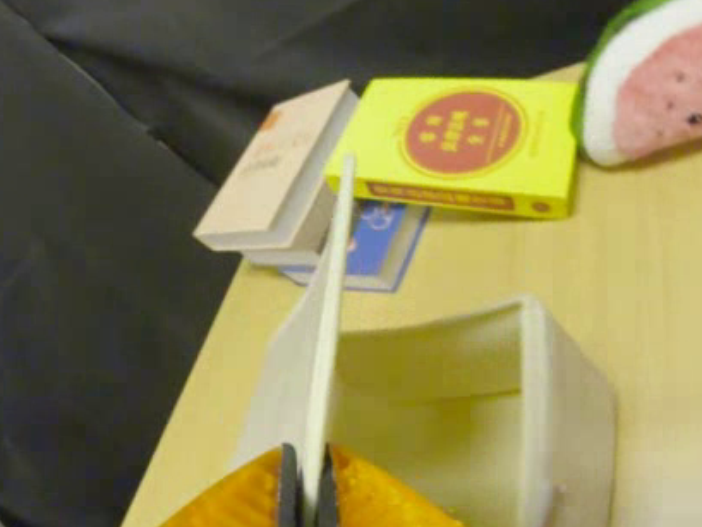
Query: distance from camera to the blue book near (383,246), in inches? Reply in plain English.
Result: The distance from the camera to the blue book near (383,246) is 24.0 in.
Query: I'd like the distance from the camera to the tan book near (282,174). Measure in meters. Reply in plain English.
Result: Looking through the camera, the tan book near (282,174) is about 0.645 m away.
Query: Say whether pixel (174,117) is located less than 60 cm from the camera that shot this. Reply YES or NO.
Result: NO
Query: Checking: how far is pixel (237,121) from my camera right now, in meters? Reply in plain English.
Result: The depth of pixel (237,121) is 0.988 m.
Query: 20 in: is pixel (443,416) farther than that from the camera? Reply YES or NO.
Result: NO
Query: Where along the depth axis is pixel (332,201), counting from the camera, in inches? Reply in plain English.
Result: From the lens, pixel (332,201) is about 25.1 in away.
